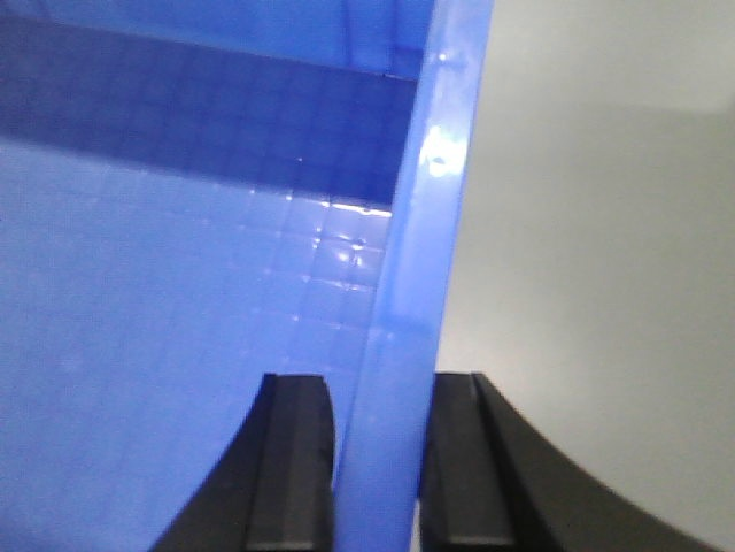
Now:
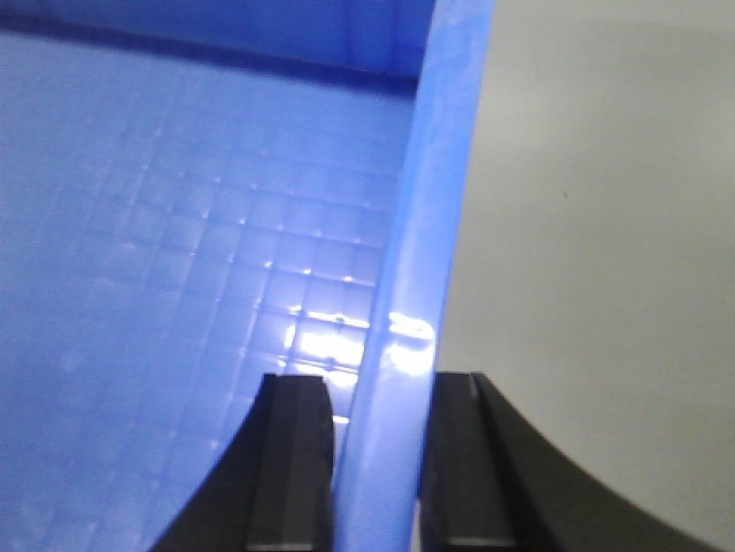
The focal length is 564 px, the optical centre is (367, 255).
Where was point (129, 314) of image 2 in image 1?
[132, 315]
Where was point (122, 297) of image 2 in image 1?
[125, 298]
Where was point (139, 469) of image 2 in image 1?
[142, 469]
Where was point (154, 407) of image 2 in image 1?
[157, 407]
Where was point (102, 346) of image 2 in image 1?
[105, 347]
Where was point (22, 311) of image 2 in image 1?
[25, 311]
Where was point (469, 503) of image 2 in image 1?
on the gripper
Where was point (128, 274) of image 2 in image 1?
[130, 275]
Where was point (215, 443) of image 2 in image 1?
[217, 443]
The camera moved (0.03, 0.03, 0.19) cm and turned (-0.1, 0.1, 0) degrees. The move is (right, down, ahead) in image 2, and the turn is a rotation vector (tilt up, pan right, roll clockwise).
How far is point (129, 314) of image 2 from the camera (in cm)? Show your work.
Match in image 1: (132, 315)
Lens distortion: small
Without the rotation = (132, 315) rotated by (0.1, -0.1, 0) degrees = (131, 314)
Disparity in x = 131 - 129 = 2 px, too small to triangulate
Depth ≈ 28.0 cm
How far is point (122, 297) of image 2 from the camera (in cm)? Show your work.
Match in image 1: (125, 298)
Lens distortion: small
Without the rotation = (125, 298) rotated by (0.1, -0.1, 0) degrees = (124, 297)
Disparity in x = 124 - 122 = 2 px, too small to triangulate
Depth ≈ 28.3 cm
